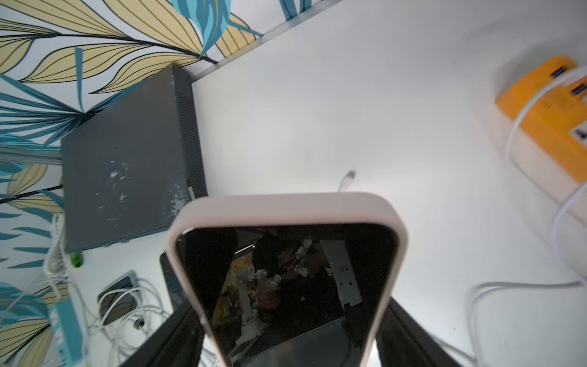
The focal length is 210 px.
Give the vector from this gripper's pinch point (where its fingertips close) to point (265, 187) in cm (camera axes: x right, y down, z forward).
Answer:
(-4.0, -3.9, 25.7)

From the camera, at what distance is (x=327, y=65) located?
319 mm

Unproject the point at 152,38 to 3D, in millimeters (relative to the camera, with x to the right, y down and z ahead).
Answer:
(-234, -228, 353)

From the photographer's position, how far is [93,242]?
18.66 inches

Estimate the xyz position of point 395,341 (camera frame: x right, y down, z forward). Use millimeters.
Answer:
(39, 55, 75)

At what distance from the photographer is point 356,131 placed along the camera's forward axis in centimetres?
29.7

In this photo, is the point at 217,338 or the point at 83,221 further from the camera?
the point at 83,221

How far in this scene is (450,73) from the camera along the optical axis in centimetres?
25.9

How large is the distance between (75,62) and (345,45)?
0.469 m

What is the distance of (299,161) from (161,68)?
343 mm

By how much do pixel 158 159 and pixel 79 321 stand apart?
525 mm

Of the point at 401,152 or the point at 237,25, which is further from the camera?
the point at 237,25

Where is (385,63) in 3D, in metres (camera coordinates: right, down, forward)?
(0.135, -0.151, 0.286)

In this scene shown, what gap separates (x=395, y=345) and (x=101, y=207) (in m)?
0.609

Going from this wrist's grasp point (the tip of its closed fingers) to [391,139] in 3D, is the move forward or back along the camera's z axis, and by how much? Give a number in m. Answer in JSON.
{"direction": "forward", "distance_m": 0.184}

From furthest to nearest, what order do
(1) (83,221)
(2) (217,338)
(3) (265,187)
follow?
(1) (83,221) > (3) (265,187) > (2) (217,338)

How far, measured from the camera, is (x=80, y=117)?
51.0 centimetres

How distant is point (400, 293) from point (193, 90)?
0.497 metres

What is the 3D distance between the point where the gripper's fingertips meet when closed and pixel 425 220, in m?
0.238

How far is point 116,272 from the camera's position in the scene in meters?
0.505

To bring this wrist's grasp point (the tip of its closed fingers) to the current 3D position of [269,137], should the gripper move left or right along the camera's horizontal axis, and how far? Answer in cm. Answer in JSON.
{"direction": "left", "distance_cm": 3.3}

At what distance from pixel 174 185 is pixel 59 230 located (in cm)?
57.0

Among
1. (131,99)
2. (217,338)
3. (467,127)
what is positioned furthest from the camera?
(131,99)

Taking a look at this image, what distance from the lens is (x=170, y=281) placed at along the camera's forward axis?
16.33 inches

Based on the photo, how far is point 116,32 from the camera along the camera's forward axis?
33.2 cm

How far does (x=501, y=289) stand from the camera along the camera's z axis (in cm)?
22.8

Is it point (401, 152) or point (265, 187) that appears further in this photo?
point (265, 187)
